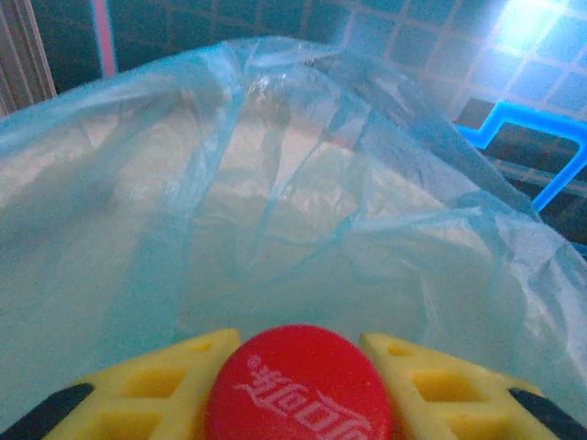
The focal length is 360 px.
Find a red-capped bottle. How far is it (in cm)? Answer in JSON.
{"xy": [298, 394], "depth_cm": 6.2}
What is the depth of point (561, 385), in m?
0.132
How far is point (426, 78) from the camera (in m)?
0.316
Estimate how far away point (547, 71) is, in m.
0.300
